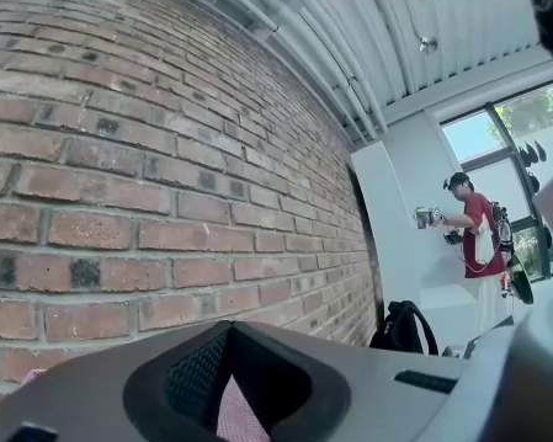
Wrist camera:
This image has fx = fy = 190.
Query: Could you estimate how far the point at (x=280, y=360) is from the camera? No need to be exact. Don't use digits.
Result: seven centimetres
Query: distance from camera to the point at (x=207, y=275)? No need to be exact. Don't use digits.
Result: twenty-nine centimetres
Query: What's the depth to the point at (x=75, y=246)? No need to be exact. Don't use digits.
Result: fifteen centimetres
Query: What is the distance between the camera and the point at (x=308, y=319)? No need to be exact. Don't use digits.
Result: fifty-one centimetres
